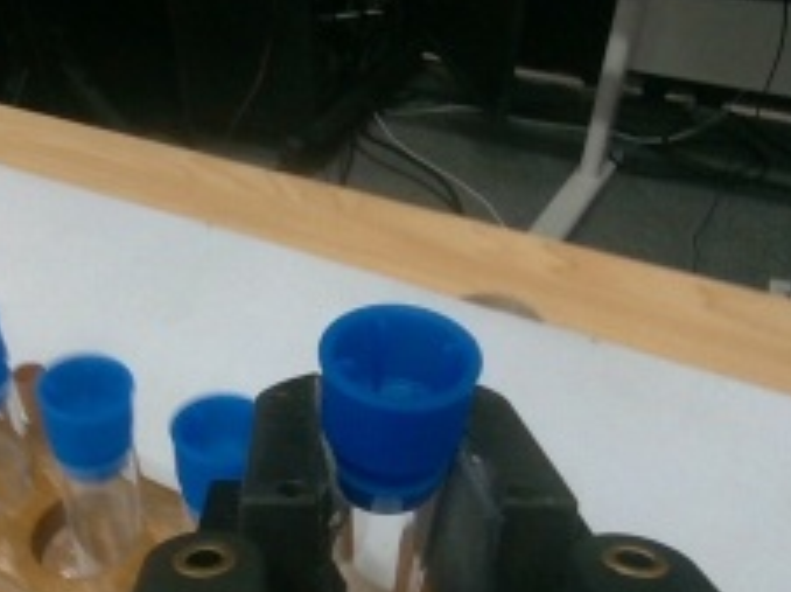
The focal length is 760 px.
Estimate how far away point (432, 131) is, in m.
1.881
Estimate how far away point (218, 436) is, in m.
0.104
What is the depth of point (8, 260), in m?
0.384
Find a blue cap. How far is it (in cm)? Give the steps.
Pixel: (400, 359)
Opposite edges: (400, 306), (400, 509)
Apparent size = 509 − 306 = 203 px
Actual size ≈ 2.0 cm
Distance = focal length × actual size ÷ apparent size = 760 × 2.0 ÷ 203 = 7.5 cm
